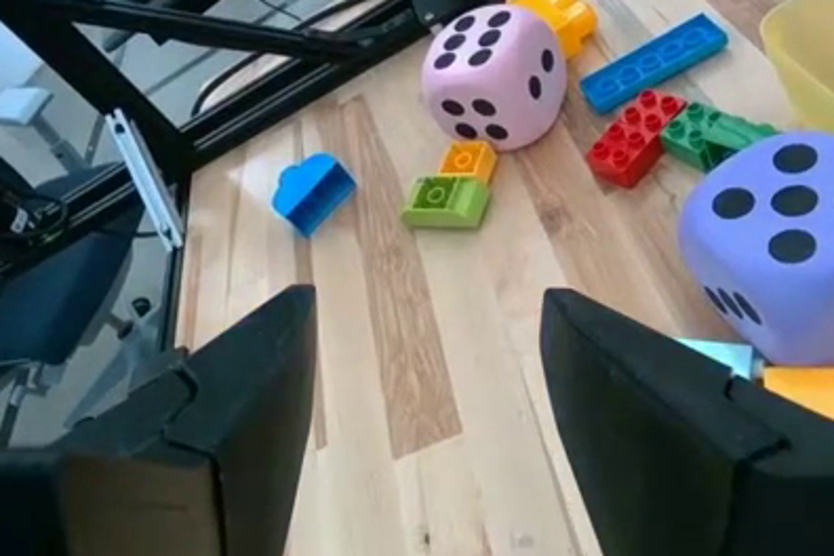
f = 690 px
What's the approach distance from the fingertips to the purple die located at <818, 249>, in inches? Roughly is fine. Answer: approximately 6 in
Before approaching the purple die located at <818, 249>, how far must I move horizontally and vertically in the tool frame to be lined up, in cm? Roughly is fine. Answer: right 17 cm, then down 6 cm
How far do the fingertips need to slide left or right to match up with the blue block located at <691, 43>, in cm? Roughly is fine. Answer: right 21 cm
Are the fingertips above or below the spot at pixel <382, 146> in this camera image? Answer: below
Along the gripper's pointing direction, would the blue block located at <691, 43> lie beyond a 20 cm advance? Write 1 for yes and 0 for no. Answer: 1
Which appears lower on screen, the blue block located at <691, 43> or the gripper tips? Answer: the gripper tips
